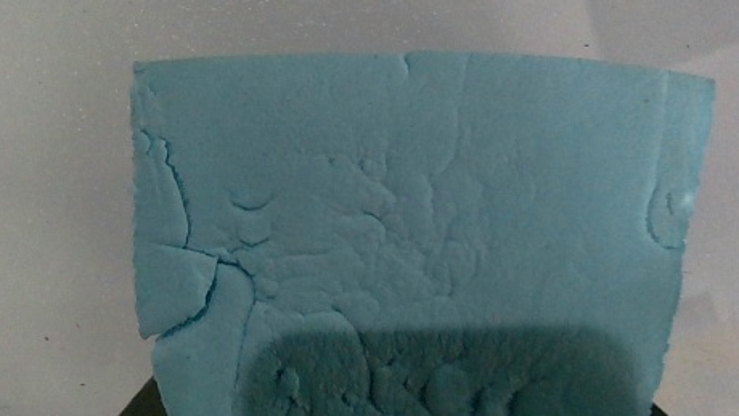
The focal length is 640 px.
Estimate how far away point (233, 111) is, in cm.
6.6
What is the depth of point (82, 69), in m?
0.13
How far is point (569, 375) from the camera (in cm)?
6.6
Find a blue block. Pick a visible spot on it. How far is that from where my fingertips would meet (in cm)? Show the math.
Where the fingertips would meet: pixel (378, 327), depth ~ 10.0 cm
Blue block: pixel (408, 275), depth ~ 6.6 cm
Forward = object depth - fingertip depth = 6.6 - 10.0 = -3.4 cm
Right of the fingertips ~ 0.0 cm
Down from the fingertips ~ -1.3 cm
Total distance = sqrt(forward**2 + right**2 + down**2) = sqrt((-3.4)**2 + 0.0**2 + (-1.3)**2) = 3.6 cm
